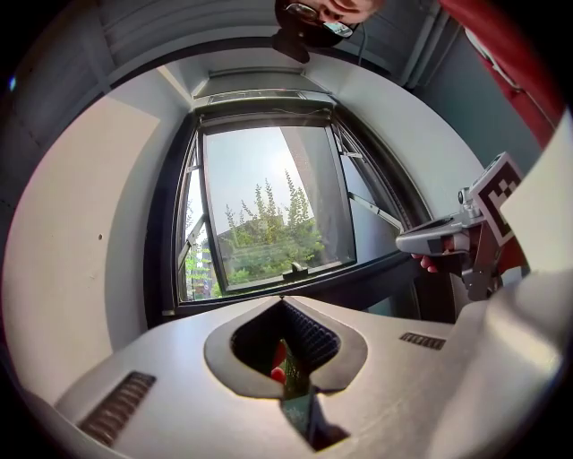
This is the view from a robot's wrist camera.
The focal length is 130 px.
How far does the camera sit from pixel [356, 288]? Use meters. 0.257m
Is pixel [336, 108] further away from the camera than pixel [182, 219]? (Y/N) Y
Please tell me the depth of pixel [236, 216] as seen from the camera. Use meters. 0.582m
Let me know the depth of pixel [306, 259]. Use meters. 0.656m
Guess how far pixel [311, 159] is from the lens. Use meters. 0.648m
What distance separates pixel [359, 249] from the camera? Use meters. 0.708m
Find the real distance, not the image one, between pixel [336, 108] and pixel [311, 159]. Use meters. 0.325m
